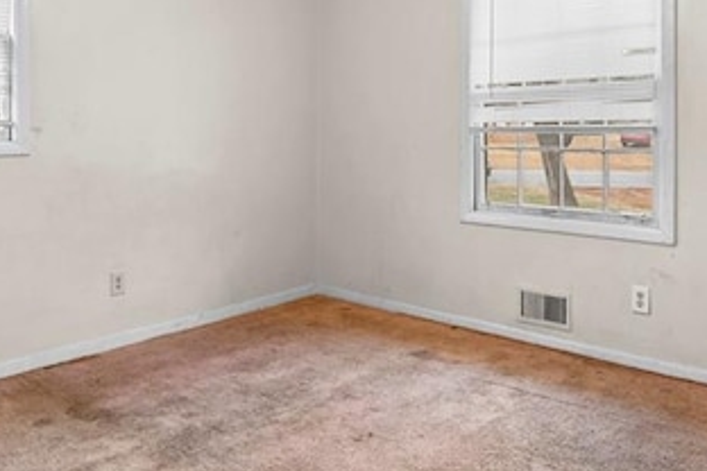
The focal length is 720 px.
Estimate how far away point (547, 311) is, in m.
3.840
